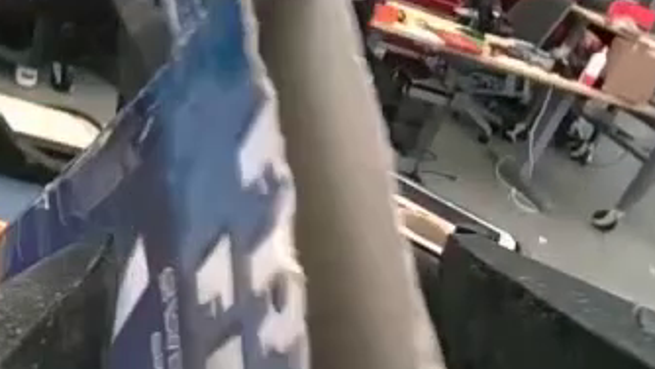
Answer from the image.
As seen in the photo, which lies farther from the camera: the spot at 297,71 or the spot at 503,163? Between the spot at 297,71 and the spot at 503,163, the more distant from the lens is the spot at 503,163.
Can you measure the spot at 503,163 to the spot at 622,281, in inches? The real-world distance between the spot at 503,163 and the spot at 622,281 is approximately 43.7 inches.
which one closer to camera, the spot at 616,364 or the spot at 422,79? The nearer to the camera, of the spot at 616,364 and the spot at 422,79, is the spot at 616,364.
